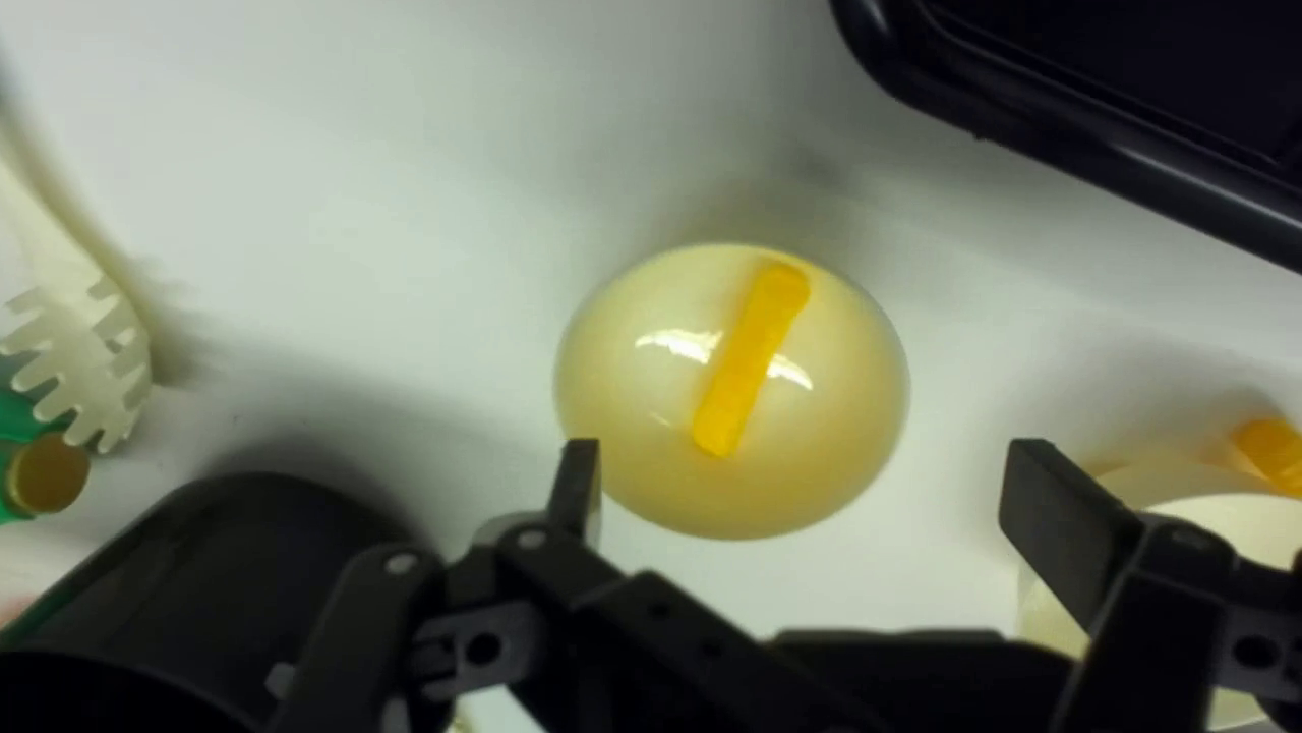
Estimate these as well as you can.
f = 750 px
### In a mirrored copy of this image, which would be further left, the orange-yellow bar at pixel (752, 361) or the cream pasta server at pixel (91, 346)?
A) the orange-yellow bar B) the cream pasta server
A

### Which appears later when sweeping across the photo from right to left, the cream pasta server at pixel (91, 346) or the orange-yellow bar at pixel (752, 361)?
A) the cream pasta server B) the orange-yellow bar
A

